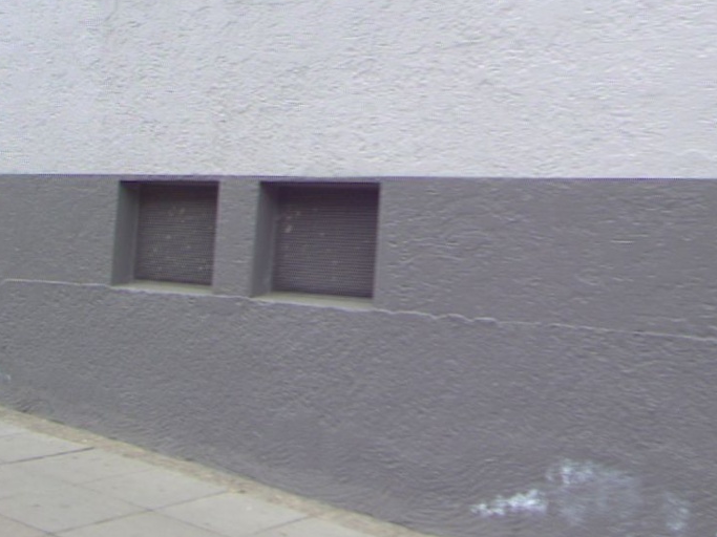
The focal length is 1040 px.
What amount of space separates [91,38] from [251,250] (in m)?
1.79

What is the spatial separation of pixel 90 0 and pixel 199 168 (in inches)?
53.0

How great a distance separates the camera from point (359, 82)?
5.09 m

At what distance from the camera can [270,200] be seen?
18.0 ft

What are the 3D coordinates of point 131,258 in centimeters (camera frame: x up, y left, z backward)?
(5, 127, -617)

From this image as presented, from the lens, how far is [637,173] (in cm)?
419

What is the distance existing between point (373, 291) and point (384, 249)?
29 cm

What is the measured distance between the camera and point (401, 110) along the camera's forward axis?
492 cm

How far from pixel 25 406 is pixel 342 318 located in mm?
2358

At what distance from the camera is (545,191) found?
175 inches

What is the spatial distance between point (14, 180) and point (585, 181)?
3.82 metres

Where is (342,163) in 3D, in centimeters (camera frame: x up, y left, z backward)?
(50, 6, -513)

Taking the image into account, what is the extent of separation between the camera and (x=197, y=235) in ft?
19.2

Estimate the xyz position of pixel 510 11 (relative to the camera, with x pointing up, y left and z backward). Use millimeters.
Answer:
(1115, -689, -4603)

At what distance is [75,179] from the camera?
6305mm

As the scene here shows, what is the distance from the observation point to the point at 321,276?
211 inches

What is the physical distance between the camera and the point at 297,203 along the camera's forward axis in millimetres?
5479
